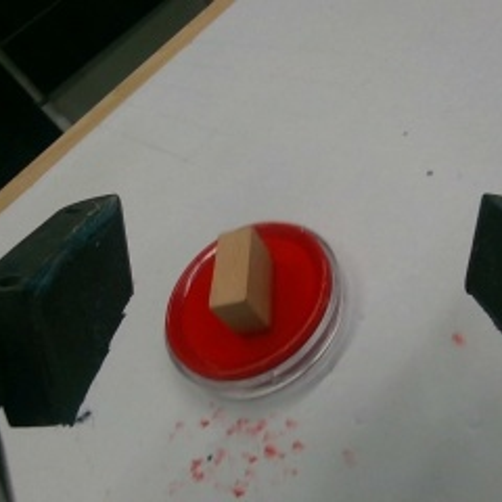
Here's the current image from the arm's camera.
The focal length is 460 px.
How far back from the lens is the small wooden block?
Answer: 16.9 centimeters
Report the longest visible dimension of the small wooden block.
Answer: 4.0 centimeters
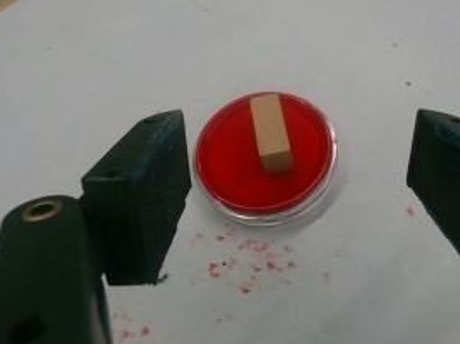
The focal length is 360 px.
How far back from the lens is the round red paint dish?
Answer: 18.7 centimeters
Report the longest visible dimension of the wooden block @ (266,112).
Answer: 4.1 centimeters
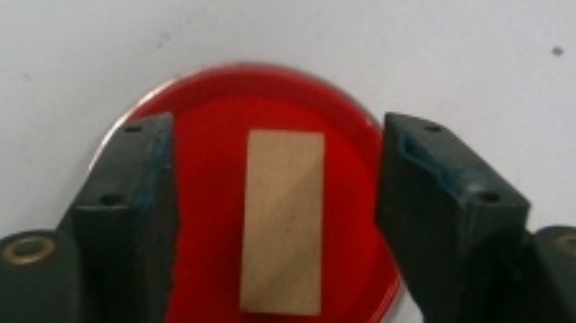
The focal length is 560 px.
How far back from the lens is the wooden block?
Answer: 10.7 centimeters
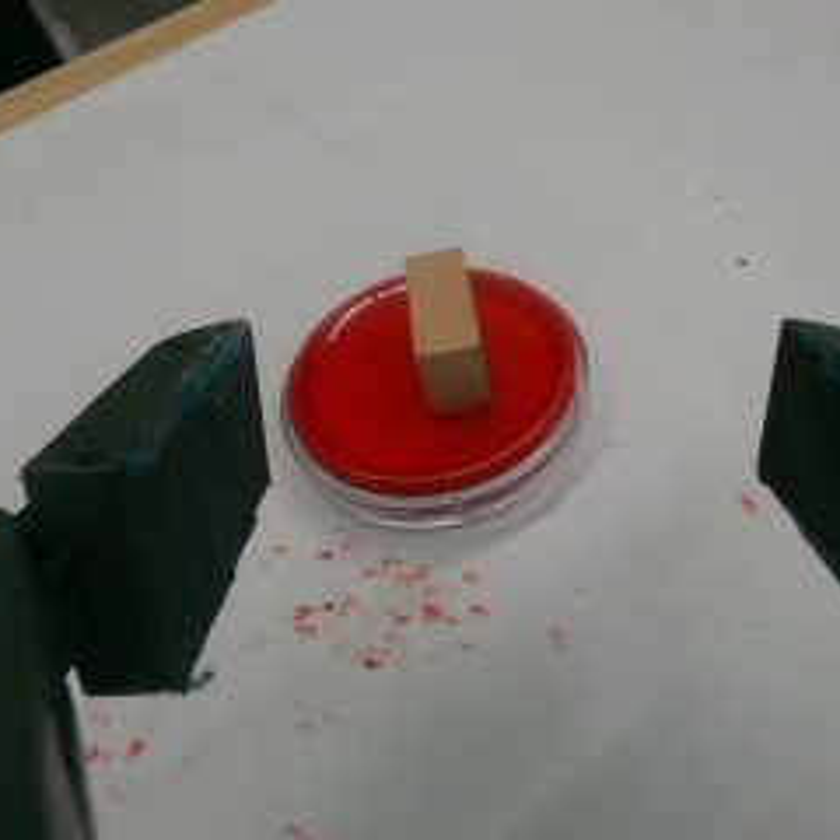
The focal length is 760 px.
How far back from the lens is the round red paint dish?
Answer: 17.9 centimeters
